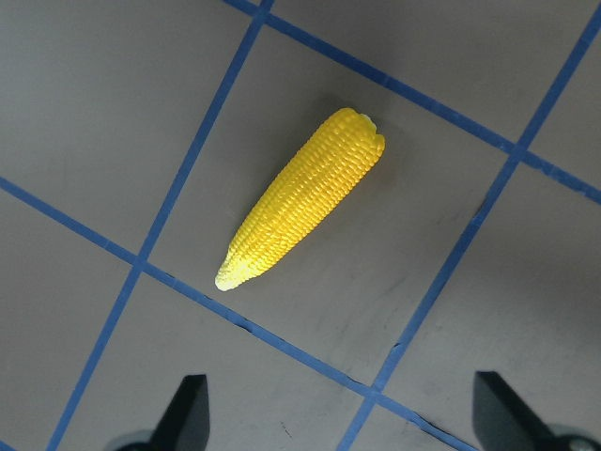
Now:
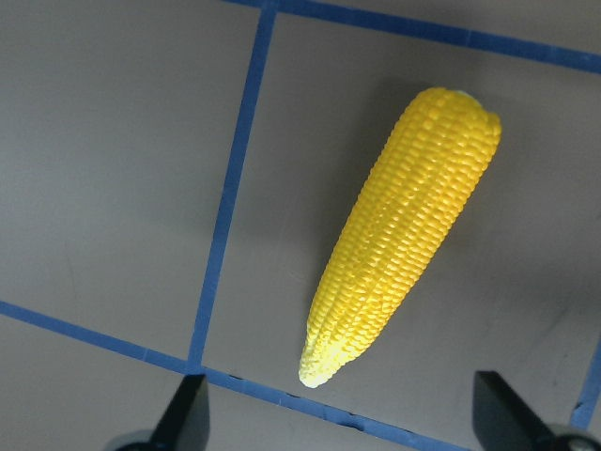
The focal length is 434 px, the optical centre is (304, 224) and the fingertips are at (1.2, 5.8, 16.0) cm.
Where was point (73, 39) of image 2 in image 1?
out of view
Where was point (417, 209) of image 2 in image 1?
[316, 184]
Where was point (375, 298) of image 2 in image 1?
[276, 235]
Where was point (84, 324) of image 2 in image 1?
[66, 211]
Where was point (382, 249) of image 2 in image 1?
[289, 204]
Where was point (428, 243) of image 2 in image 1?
[319, 208]
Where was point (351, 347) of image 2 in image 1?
[254, 266]
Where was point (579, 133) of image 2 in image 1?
[439, 164]
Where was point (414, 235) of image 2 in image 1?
[311, 200]
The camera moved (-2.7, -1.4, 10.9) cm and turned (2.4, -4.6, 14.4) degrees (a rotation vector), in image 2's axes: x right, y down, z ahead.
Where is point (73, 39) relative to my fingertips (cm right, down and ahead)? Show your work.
In image 1: out of view, so can't triangulate
Estimated depth ≈ 28.1 cm
Right of the camera = (x - centre x) * depth / focal length = (73 - 304) * 28.1 / 434 = -15.0 cm
Down from the camera = (y - centre y) * depth / focal length = (39 - 224) * 28.1 / 434 = -12.0 cm
From the fingertips = (right, down, depth) - fingertips = (-15.0, -12.0, 28.1) - (1.2, 5.8, 16.0) = (-16.2, -17.8, 12.1) cm
If I closed now, would that point be between the fingertips? no
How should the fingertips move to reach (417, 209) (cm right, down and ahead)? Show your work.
In image 1: (316, 184)
Lens distortion: small
Corrected for the turn = (316, 184) rotated by (-2.4, 4.6, -14.4) degrees = (342, 196)
Disparity in x = 342 - 417 = -75 px
Pixels from centre = 342 - 304 = 38 px
Depth = (focal length * move right - pixels from centre * move ahead) / disparity = (434 * (-2.7) - 38 * 10.9) / (-75) = (-1171.8 - 414.2) / (-75) = -1586 / (-75) = 21.1 cm
Right of the camera = (x - centre x) * depth / focal length = (417 - 304) * 21.1 / 434 = 5.5 cm
Down from the camera = (y - centre y) * depth / focal length = (209 - 224) * 21.1 / 434 = -0.7 cm
From the fingertips = (right, down, depth) - fingertips = (5.5, -0.7, 21.1) - (1.2, 5.8, 16.0) = (4.3, -6.5, 5.1) cm
If I closed now, would that point be between the fingertips? no
